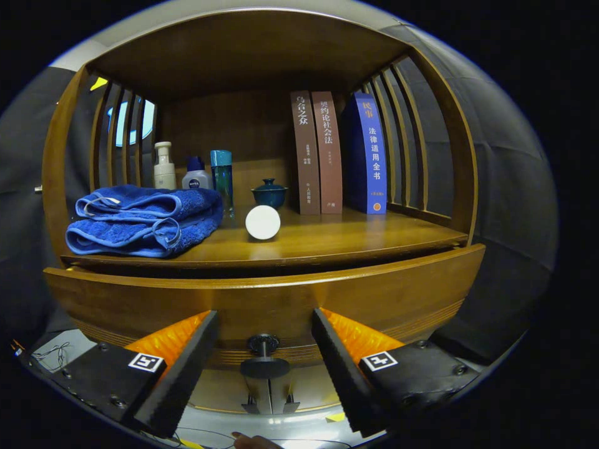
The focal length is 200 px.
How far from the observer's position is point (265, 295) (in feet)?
0.402

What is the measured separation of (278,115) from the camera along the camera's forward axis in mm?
451

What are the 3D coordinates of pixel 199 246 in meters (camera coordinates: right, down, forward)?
(-0.100, 0.025, 0.188)

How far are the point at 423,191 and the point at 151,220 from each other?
37.4 centimetres

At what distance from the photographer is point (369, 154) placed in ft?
1.063

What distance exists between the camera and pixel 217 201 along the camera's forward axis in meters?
0.289

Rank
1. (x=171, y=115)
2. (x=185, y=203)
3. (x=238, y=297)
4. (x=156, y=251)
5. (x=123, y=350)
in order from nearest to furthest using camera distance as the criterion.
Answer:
(x=123, y=350), (x=238, y=297), (x=156, y=251), (x=185, y=203), (x=171, y=115)

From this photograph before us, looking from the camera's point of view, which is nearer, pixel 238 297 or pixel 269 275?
pixel 238 297

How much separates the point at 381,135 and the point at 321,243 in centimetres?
27.0

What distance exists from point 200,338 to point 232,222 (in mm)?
234

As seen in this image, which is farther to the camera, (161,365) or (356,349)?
(356,349)

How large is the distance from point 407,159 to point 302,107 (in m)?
0.211

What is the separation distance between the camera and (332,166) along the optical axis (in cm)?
33.8

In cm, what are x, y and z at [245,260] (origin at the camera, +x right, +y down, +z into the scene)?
(-4.2, 3.3, 15.6)

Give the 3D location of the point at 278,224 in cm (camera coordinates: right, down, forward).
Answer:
(-2.1, 0.0, 20.9)

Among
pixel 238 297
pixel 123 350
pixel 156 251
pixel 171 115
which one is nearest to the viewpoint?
pixel 123 350

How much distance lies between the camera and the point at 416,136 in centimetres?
27.2

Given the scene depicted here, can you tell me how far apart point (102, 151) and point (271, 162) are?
1.257 feet

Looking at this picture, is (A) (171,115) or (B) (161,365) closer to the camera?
(B) (161,365)

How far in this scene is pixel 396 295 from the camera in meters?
0.142

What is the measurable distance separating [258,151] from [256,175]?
71 millimetres

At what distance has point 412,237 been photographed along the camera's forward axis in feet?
0.674

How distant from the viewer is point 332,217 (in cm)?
32.1
